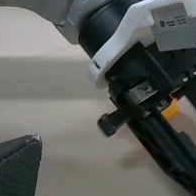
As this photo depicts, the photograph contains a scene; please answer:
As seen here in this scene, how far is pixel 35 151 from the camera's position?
94 millimetres

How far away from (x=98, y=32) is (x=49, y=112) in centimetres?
10.4

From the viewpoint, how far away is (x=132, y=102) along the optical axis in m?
0.23

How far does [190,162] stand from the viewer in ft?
0.73

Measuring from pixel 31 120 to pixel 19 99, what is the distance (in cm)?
3.2

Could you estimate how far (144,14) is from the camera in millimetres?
198

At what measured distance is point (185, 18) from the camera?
185 mm

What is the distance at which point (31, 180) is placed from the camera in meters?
0.09

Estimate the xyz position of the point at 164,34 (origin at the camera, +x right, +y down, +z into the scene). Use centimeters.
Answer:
(3.4, -3.2, 19.9)

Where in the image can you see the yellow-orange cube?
(169,109)

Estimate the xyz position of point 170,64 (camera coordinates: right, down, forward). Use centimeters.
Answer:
(4.3, -2.0, 23.1)

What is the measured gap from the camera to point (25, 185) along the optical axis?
0.290ft

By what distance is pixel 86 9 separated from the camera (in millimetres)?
238
